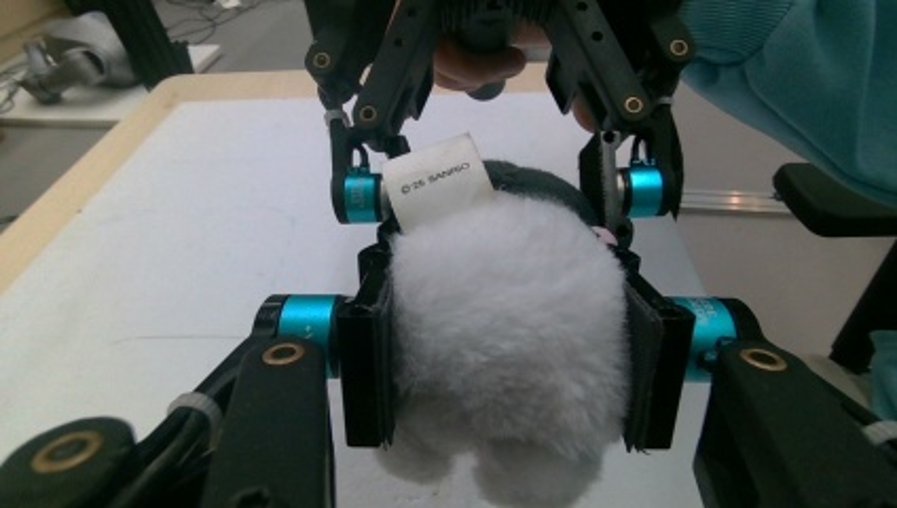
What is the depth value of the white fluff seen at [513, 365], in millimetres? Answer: The white fluff seen at [513, 365] sits about 76mm away.
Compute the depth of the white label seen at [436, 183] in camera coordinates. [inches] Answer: That's 4in.
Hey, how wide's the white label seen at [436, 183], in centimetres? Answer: 2cm
